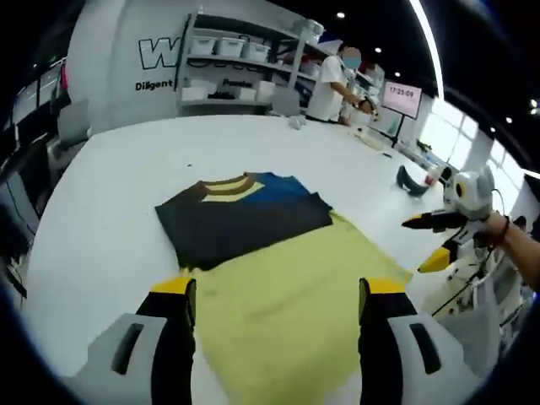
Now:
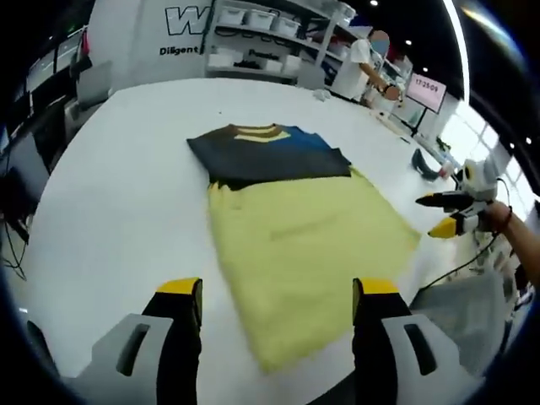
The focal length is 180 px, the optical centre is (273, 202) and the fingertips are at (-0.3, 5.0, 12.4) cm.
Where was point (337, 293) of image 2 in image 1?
[322, 359]
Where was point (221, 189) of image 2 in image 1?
[192, 272]
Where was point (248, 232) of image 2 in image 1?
[226, 317]
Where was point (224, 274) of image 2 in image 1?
[207, 360]
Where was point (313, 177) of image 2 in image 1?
[291, 237]
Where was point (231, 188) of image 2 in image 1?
[203, 269]
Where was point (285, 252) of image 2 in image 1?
[266, 332]
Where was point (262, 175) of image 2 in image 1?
[235, 247]
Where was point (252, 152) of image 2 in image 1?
[222, 218]
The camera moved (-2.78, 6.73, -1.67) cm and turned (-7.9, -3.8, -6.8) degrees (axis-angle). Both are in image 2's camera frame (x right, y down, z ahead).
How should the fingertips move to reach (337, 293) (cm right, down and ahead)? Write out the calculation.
Same point in image 1: (322, 359)
Lens distortion: too large to triangulate
Depth ≈ 18.2 cm
Right of the camera ≈ 7.4 cm
Down from the camera ≈ 10.6 cm
Offset = (right, down, depth) - fingertips = (7.4, 10.6, 18.2) - (-0.3, 5.0, 12.4) = (7.7, 5.6, 5.8) cm
Between the fingers? no
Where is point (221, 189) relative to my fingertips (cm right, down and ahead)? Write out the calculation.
Same point in image 1: (192, 272)
Lens distortion: too large to triangulate
Depth ≈ 23.7 cm
Right of the camera ≈ -7.1 cm
Down from the camera ≈ -1.8 cm
Offset = (right, down, depth) - fingertips = (-7.1, -1.8, 23.7) - (-0.3, 5.0, 12.4) = (-6.8, -6.8, 11.3) cm
Between the fingers? no
